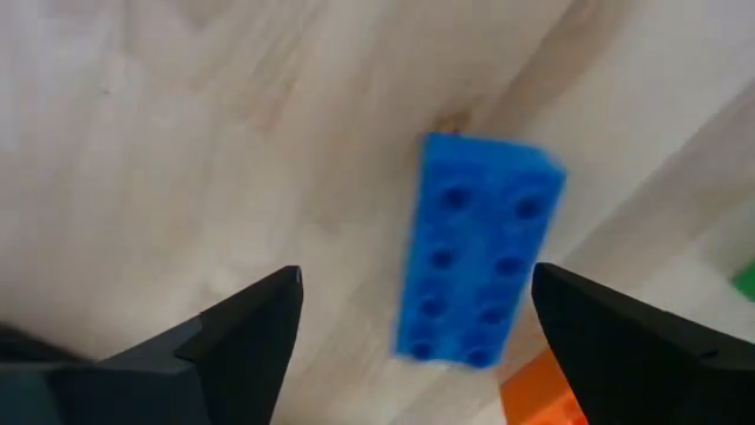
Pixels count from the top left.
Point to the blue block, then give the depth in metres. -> (479, 260), 0.097 metres
